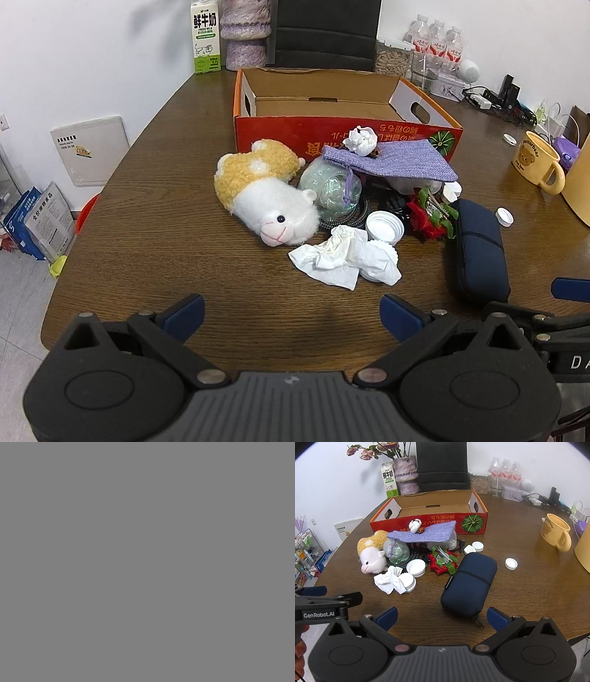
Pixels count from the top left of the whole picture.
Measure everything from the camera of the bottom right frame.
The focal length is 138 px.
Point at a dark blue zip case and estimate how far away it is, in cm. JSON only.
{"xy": [469, 582], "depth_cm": 23.5}
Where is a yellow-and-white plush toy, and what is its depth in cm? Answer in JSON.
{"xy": [373, 553], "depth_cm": 28.0}
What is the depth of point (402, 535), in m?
0.279
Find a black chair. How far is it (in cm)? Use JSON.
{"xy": [442, 466], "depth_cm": 52.0}
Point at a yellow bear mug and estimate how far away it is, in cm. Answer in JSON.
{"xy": [555, 532], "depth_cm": 30.0}
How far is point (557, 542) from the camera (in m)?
0.312
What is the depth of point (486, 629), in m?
0.208
